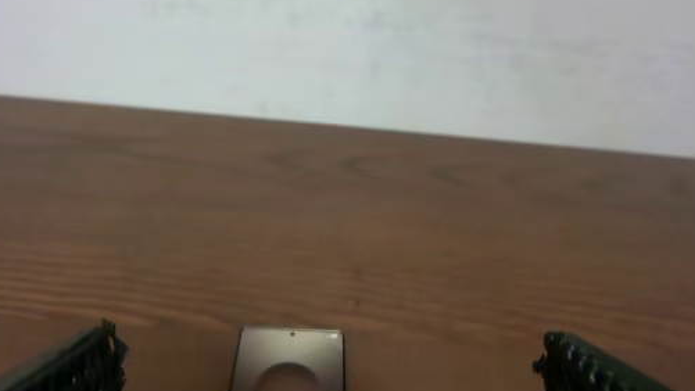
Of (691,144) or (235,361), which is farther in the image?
(691,144)

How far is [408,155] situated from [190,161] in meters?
0.265

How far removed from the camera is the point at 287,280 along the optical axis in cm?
38.0

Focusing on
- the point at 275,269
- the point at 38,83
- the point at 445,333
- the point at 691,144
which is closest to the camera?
the point at 445,333

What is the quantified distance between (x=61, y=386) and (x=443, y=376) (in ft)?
0.965

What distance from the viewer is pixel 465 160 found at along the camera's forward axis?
1.922 feet

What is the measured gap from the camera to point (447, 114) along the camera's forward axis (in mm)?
616

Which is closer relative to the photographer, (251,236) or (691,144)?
(251,236)

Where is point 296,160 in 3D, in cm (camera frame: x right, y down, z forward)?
(-6.1, -4.2, 53.8)

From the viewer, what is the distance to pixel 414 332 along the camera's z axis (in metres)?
0.354

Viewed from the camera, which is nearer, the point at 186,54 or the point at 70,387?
the point at 70,387

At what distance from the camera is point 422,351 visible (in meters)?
0.340

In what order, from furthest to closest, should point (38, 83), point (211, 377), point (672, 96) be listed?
point (672, 96) → point (38, 83) → point (211, 377)

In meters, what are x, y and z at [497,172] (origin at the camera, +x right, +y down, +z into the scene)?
(0.188, -0.029, 0.569)

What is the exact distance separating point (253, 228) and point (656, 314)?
0.373 m

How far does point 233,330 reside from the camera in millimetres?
334

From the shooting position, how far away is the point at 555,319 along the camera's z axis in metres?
0.381

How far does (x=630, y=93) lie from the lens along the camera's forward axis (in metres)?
0.608

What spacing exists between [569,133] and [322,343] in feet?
1.624

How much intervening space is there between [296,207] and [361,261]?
97mm

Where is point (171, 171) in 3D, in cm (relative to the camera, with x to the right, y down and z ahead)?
(-19.2, -2.6, 48.7)

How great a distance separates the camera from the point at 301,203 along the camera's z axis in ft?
1.542

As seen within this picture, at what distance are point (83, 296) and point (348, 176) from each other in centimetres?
29.1
